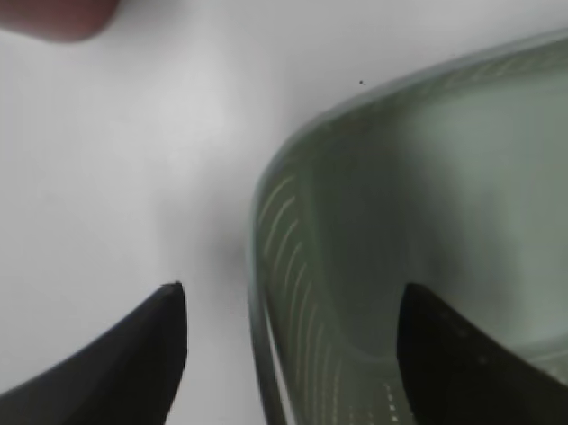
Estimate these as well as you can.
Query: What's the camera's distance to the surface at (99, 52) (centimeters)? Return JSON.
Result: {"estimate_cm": 17.7}
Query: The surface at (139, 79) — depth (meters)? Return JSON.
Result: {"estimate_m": 0.182}
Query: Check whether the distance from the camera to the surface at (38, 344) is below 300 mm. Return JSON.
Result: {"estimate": true}
